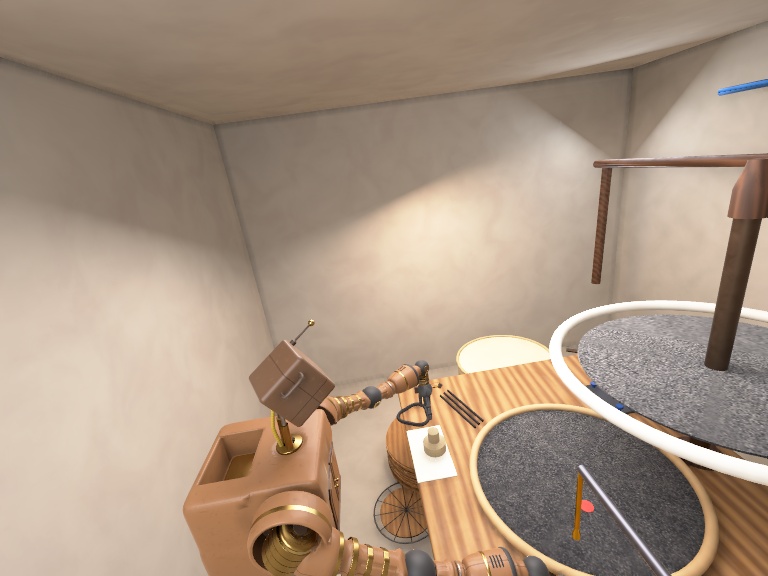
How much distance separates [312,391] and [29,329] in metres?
0.926

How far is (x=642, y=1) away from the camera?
1470 mm

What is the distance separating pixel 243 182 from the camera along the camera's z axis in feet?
10.114

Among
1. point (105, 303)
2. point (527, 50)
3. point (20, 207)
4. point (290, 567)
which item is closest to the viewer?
point (290, 567)

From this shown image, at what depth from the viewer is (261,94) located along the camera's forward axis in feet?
6.973

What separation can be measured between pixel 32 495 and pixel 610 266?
4412mm

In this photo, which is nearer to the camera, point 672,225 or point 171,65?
point 171,65

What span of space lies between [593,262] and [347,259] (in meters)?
2.351

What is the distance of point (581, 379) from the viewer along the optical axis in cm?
228.5

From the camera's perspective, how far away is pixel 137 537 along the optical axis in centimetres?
139.0

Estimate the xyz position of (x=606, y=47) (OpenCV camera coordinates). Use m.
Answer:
(1.392, -1.505, 2.189)

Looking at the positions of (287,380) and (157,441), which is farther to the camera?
(157,441)

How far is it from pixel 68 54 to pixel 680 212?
3.870m

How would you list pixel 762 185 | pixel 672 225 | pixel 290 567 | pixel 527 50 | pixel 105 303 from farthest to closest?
pixel 672 225 > pixel 527 50 > pixel 105 303 > pixel 762 185 > pixel 290 567

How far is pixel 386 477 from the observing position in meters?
2.634

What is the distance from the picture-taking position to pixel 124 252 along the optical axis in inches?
62.22

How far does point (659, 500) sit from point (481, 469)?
0.725m

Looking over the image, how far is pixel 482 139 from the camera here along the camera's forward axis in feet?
10.356

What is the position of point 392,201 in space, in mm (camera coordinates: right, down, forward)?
(79, -806, 3258)

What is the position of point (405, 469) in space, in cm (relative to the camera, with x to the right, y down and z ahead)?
(15.0, 126.6, 244.1)

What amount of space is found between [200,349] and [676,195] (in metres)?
3.757

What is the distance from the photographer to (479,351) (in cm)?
280.3
